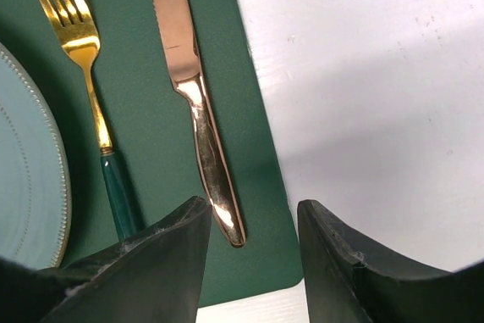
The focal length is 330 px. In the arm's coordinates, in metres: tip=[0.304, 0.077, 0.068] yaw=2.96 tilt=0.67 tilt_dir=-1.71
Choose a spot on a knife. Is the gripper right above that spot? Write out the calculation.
Knife: pixel (177, 29)
Where the gripper would land: (258, 177)
Offset right in the image ≈ -0.045 m
Offset up in the image ≈ 0.086 m
Image right, in the arm's axes = (cos(yaw), sin(yaw)) = (cos(2.96), sin(2.96)) = (-0.984, 0.181)
Image up, in the arm's axes = (-sin(yaw), cos(yaw)) = (-0.181, -0.984)
Move = offset right · image right + offset up · image up = -0.045 · (-0.984, 0.181) + 0.086 · (-0.181, -0.984) = (0.029, -0.093) m
Target = tip + move = (0.304, 0.077) + (0.029, -0.093) = (0.333, -0.016) m
Distance to move = √(0.029² + (-0.093)²) = 0.097 m
Lined up (within 0.02 m)? 0.097 ≥ 0.02, so no
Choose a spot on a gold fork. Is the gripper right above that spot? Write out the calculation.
Gold fork: pixel (69, 16)
Where the gripper would land: (258, 177)
Offset right in the image ≈ -0.107 m
Offset up in the image ≈ 0.093 m
Image right, in the arm's axes = (cos(yaw), sin(yaw)) = (cos(2.96), sin(2.96)) = (-0.984, 0.181)
Image up, in the arm's axes = (-sin(yaw), cos(yaw)) = (-0.181, -0.984)
Move = offset right · image right + offset up · image up = -0.107 · (-0.984, 0.181) + 0.093 · (-0.181, -0.984) = (0.088, -0.111) m
Target = tip + move = (0.304, 0.077) + (0.088, -0.111) = (0.392, -0.034) m
Distance to move = √(0.088² + (-0.111)²) = 0.142 m
Lined up (within 0.02 m)? 0.142 ≥ 0.02, so no
